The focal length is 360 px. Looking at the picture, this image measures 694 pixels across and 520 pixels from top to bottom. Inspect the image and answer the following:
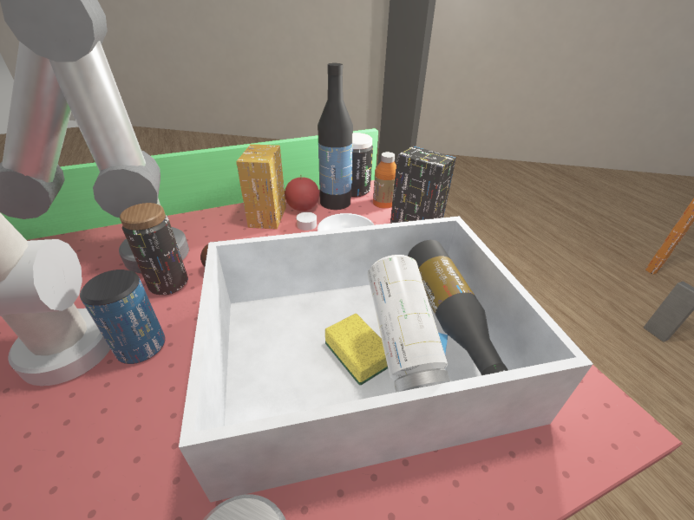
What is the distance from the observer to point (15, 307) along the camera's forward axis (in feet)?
1.316

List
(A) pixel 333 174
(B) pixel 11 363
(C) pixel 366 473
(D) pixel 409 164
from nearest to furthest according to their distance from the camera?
(C) pixel 366 473 < (B) pixel 11 363 < (D) pixel 409 164 < (A) pixel 333 174

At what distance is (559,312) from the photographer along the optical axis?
1.804 meters

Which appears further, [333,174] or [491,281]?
[333,174]

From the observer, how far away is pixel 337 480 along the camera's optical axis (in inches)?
15.15

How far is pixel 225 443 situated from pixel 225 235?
0.518 m

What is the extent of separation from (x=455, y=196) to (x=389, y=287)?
257.8 centimetres

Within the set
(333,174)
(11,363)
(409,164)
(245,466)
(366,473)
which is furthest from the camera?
(333,174)

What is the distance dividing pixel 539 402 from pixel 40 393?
2.001 ft

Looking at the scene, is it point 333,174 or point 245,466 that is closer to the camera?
point 245,466

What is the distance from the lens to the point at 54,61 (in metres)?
0.460

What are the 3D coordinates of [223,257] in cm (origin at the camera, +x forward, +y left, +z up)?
(53.3, 18.5, 0.3)

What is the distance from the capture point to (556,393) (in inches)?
15.35

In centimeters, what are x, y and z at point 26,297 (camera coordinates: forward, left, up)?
(39.4, 35.4, -4.2)

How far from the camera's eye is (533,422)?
16.73 inches

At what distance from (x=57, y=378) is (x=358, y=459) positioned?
399 millimetres

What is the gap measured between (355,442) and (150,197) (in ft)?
1.595

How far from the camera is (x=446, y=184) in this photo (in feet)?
2.273

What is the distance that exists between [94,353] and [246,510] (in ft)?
1.146

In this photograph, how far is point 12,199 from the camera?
0.593m

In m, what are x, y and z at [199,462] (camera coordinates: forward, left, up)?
(0.315, 0.130, -0.179)

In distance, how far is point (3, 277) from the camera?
1.258ft

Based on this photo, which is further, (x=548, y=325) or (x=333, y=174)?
(x=333, y=174)
